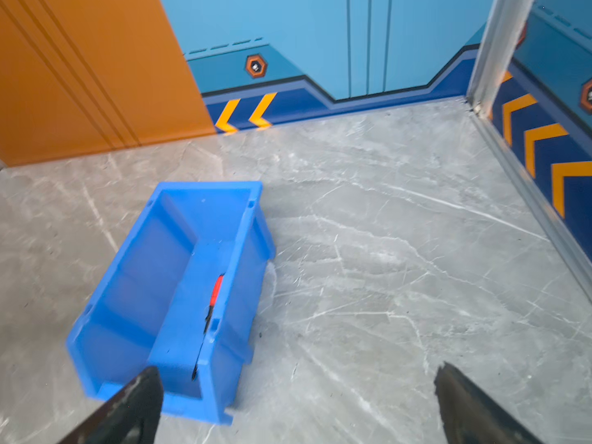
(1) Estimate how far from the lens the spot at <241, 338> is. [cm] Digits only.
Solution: 30.9
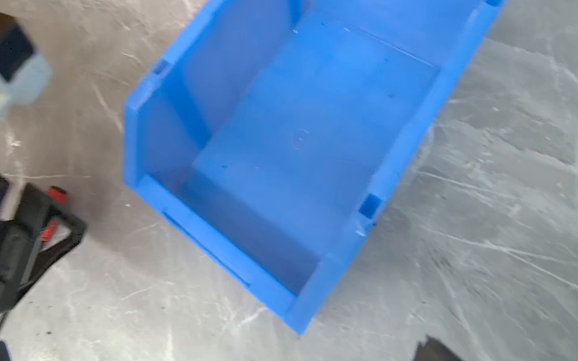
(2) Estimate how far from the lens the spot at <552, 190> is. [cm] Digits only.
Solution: 32.3
